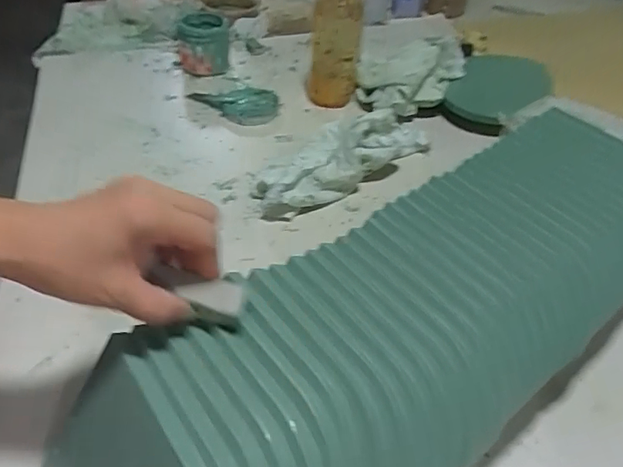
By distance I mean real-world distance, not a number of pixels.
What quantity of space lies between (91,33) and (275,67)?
0.317 m

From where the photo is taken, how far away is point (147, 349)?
326 millimetres

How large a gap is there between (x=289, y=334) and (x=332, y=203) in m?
0.294

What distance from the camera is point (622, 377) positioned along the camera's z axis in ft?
1.531

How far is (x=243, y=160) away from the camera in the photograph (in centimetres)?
68.1

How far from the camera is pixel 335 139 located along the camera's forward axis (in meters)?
0.608

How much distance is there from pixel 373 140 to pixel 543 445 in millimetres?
381

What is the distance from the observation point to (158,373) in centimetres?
31.4

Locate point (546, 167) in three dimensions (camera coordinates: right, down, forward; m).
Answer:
(0.225, -0.063, 0.487)

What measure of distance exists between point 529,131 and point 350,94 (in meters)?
0.319

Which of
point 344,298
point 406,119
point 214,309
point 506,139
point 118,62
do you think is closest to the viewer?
point 214,309

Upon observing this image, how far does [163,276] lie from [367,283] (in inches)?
5.75

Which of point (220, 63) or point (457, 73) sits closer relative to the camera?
point (457, 73)

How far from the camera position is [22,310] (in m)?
0.499

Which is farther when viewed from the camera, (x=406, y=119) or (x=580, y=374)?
(x=406, y=119)

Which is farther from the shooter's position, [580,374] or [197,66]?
[197,66]

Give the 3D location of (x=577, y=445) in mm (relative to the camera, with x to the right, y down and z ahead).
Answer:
(221, 176, 422)

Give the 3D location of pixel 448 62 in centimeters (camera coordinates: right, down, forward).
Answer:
(19.9, -24.9, 73.9)

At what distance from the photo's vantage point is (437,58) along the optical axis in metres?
0.718

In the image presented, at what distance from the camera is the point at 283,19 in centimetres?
106.0

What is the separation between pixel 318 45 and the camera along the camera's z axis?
711 mm

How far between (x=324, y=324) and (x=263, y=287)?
5.1 centimetres

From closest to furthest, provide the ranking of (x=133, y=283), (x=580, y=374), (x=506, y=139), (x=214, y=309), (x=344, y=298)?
(x=133, y=283) < (x=214, y=309) < (x=344, y=298) < (x=580, y=374) < (x=506, y=139)
